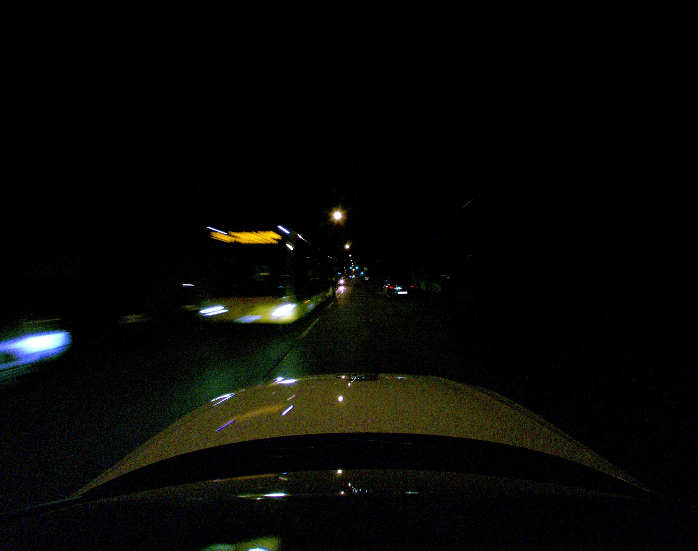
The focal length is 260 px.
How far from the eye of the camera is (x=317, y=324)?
845cm

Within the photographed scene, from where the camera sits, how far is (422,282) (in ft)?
76.1

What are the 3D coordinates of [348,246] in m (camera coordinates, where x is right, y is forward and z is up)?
(-1.33, 59.56, 6.28)

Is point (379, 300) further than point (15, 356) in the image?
Yes

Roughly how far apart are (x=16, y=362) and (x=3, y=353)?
270 millimetres

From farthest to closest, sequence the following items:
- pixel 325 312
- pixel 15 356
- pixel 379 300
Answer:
1. pixel 379 300
2. pixel 325 312
3. pixel 15 356

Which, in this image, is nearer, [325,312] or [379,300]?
[325,312]

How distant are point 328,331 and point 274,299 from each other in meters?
1.89

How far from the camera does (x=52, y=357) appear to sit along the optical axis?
442 cm

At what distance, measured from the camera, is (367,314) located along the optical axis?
10662mm

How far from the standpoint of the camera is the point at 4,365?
12.4 feet

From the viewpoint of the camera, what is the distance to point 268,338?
6687mm

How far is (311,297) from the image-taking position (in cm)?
1043

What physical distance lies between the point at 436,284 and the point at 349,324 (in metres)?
12.3

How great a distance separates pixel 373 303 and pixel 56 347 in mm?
11772

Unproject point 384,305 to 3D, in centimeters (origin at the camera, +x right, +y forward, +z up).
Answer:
(156, 1348, -159)

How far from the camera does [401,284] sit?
15.6m

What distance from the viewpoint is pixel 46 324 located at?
432cm

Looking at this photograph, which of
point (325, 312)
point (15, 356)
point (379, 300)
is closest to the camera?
point (15, 356)

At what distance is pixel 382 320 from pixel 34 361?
25.8ft

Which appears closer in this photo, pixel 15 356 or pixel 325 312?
pixel 15 356

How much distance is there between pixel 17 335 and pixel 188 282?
10163mm

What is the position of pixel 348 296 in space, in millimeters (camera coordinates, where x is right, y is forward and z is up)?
(-405, 20367, -1707)
